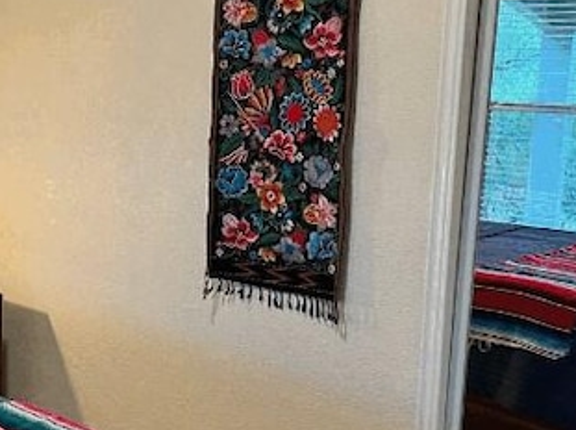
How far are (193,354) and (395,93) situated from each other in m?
0.98

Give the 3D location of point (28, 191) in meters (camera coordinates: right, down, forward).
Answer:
(-0.88, -0.08, 2.95)

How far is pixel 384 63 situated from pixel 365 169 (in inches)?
10.0

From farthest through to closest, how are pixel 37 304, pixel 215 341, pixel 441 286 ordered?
pixel 37 304 > pixel 215 341 > pixel 441 286

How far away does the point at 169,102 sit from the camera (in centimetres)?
253

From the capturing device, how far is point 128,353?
2.76 metres

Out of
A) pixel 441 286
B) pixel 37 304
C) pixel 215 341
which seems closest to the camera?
pixel 441 286

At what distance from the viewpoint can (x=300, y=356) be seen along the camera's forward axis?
2.37m

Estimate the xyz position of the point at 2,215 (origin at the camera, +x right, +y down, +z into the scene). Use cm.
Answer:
(-100, 0, 304)

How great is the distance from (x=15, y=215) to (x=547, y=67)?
70.4 inches

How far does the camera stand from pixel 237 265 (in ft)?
7.95

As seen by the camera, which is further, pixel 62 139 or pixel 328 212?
pixel 62 139

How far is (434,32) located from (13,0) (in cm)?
151

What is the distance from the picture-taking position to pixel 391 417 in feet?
7.32

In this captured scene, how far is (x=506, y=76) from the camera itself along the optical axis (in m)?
2.14

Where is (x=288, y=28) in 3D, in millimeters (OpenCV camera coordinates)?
(-2, -464, 2247)

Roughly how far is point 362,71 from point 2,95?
139 cm

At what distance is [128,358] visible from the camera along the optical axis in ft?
9.08

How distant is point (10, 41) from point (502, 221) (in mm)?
1702

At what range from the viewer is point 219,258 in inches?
96.9

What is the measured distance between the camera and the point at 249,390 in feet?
8.16

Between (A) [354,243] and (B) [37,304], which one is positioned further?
(B) [37,304]

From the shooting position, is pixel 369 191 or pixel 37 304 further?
pixel 37 304
